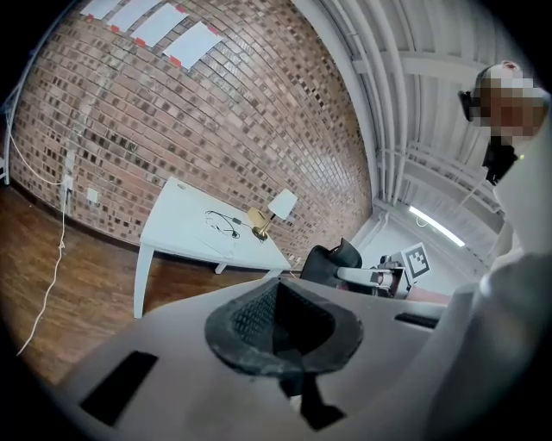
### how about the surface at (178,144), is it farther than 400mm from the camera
Yep

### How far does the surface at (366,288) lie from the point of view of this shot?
210mm

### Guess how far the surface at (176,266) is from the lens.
970mm

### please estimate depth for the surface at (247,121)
753mm

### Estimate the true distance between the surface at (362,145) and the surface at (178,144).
2071mm

